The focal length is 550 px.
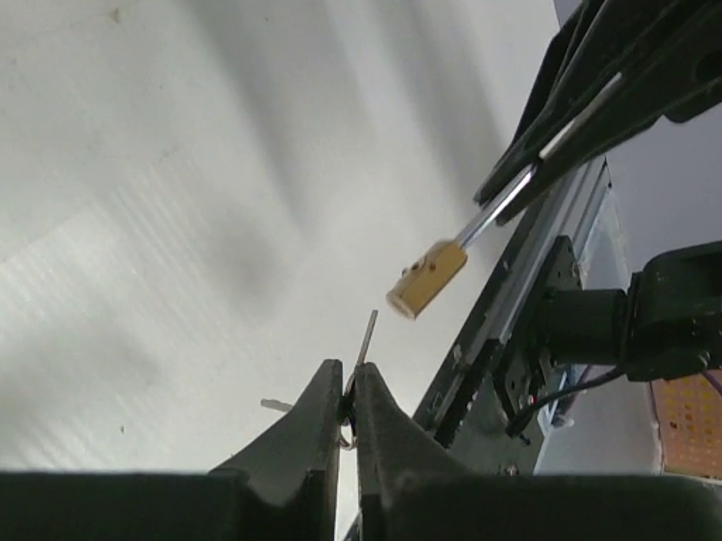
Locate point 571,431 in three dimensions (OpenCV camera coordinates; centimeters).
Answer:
(20.8, 16.0, 53.1)

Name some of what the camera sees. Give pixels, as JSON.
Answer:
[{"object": "key", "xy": [367, 341]}]

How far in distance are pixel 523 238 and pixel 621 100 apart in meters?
0.327

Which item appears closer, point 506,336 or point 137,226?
point 137,226

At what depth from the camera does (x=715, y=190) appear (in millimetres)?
645

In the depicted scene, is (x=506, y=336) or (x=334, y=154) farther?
(x=506, y=336)

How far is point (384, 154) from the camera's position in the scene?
0.309 meters

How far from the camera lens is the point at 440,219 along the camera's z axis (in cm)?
35.4

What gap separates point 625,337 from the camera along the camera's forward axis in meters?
0.404

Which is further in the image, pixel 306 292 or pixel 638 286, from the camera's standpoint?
pixel 638 286

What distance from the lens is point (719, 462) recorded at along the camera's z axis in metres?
0.808

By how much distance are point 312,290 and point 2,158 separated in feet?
0.436

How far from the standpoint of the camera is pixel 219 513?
33 mm

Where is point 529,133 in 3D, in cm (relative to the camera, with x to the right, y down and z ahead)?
(5.7, -4.7, 18.9)

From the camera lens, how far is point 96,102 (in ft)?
0.594

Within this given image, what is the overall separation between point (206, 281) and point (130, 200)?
4.0cm

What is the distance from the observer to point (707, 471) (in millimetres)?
829

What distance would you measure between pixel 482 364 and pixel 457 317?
0.176ft
